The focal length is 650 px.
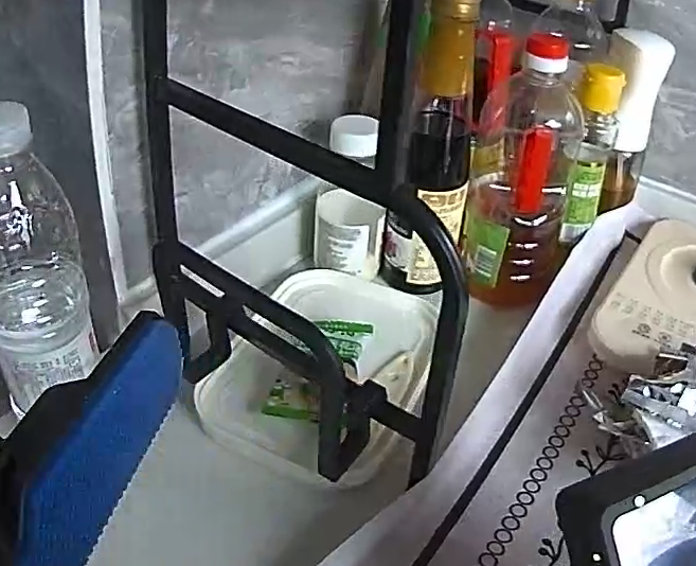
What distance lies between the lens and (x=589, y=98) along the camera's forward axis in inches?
18.93

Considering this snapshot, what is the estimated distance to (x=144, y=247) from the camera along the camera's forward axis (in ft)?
1.40

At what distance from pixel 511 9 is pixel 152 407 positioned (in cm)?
51.0

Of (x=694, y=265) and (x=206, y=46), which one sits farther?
(x=694, y=265)

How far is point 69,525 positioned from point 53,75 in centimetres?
33.9

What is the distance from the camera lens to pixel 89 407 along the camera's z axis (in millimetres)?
91

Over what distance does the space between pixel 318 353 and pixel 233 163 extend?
221 millimetres

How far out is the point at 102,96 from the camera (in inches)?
13.51

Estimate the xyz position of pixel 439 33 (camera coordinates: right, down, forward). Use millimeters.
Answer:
(61, -169, 418)

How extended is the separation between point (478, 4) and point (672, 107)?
0.27 meters

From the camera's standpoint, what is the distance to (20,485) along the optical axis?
0.08 metres

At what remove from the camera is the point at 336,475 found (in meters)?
0.35

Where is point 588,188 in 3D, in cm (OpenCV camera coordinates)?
(20.4, -7.7, 52.4)

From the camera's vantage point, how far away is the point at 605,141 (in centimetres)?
50.5

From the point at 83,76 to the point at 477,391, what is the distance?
1.083 feet

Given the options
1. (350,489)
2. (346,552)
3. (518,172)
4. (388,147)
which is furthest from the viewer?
(518,172)

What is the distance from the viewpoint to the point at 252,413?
40.2 centimetres

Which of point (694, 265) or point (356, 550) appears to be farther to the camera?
point (694, 265)

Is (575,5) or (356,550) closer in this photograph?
(356,550)

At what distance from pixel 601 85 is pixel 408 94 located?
0.30 metres

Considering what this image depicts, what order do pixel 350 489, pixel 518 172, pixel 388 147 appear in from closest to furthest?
pixel 388 147
pixel 350 489
pixel 518 172

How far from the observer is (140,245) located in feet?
1.39

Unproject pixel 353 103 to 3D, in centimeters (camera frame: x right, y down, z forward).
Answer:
(0.4, -15.6, 55.3)
